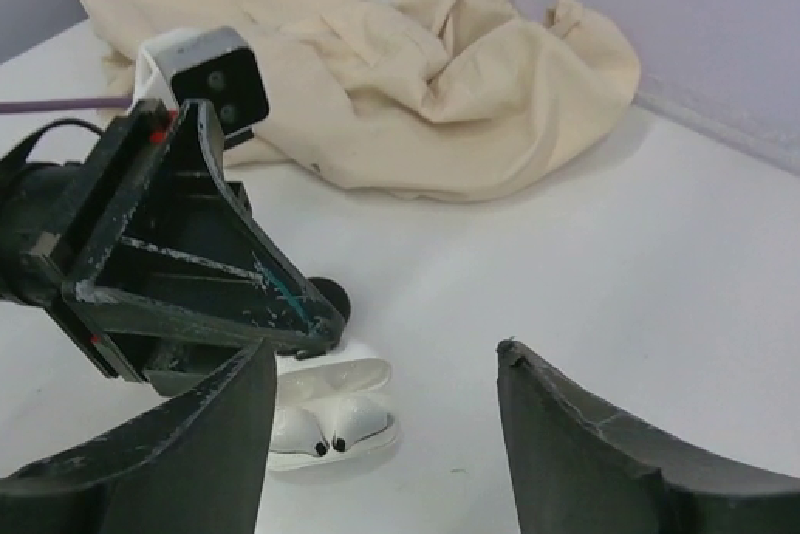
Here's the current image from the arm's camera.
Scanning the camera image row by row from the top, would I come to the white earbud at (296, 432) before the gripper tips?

Nope

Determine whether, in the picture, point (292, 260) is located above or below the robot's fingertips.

Above

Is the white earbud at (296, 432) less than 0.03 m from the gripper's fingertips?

Nope

